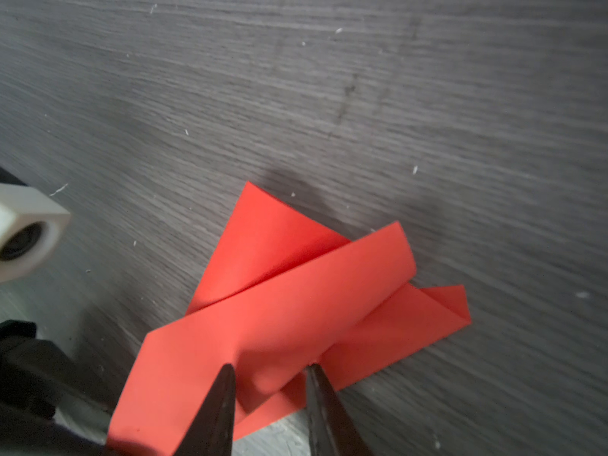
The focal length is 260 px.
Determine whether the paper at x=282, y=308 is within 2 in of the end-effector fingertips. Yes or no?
yes
